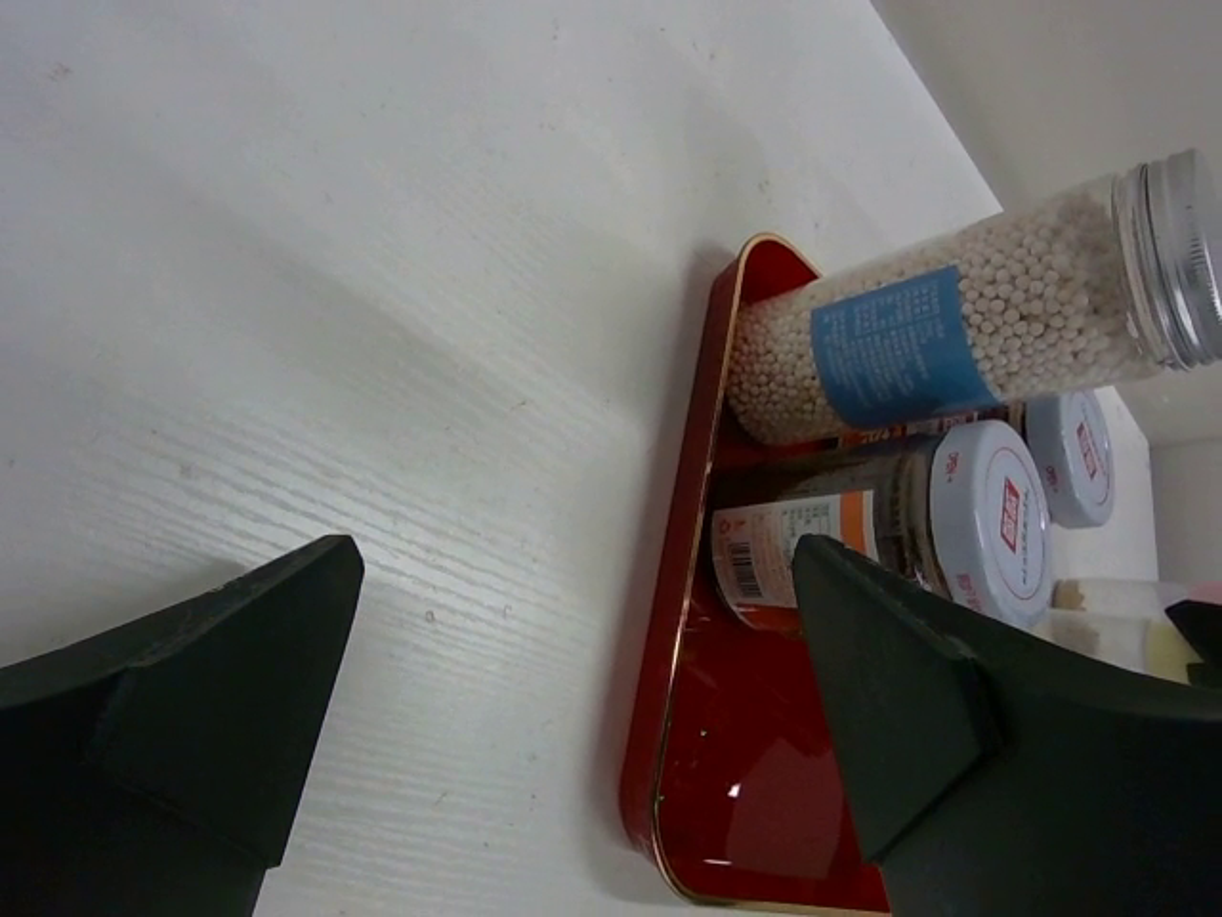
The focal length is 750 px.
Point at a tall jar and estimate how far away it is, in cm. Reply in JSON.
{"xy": [1083, 291], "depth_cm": 20.0}
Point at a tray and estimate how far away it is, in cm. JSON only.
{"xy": [732, 793], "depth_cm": 26.0}
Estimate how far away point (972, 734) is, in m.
0.074
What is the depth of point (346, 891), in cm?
16.9
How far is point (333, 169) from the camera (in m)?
0.195
